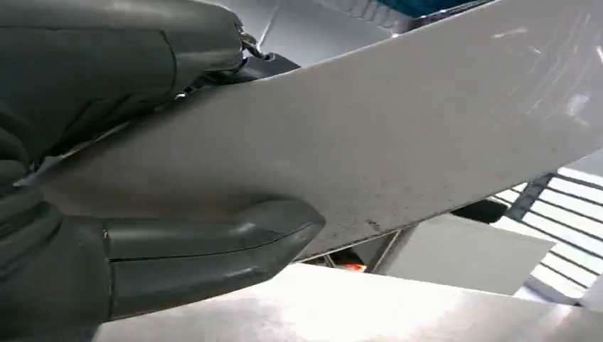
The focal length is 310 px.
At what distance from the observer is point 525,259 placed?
40.4cm

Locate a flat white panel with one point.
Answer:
(398, 136)

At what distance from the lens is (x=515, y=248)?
394 millimetres

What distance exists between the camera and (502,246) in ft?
1.278
